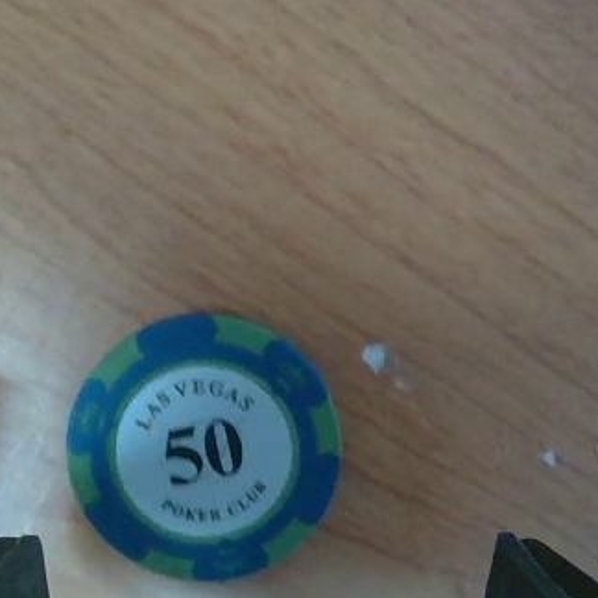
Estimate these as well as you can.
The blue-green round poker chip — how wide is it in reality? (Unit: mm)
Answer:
39 millimetres
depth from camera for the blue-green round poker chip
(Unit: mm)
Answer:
105 millimetres
